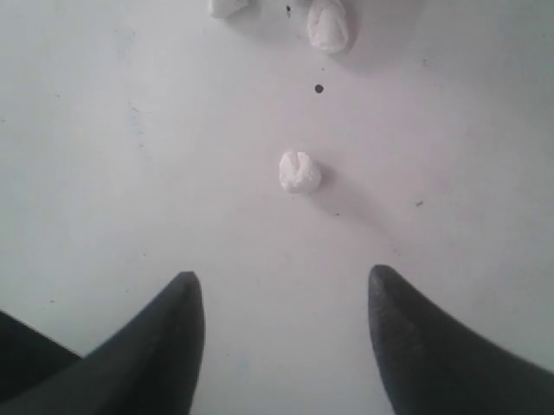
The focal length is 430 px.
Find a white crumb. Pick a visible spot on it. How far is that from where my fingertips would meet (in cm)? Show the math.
Where the fingertips would meet: pixel (281, 309), depth ≈ 12.0 cm
White crumb: pixel (299, 171), depth ≈ 20.1 cm
Forward = object depth - fingertip depth = 20.1 - 12.0 = 8.1 cm
Right of the fingertips ≈ 0.9 cm
Down from the fingertips ≈ -4.2 cm
Straight-line distance = sqrt(forward^2 + right^2 + down^2) = sqrt(8.1^2 + 0.9^2 + (-4.2)^2) = 9.2 cm
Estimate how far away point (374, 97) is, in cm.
20.8
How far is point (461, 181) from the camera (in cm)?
20.3
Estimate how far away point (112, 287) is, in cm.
23.4
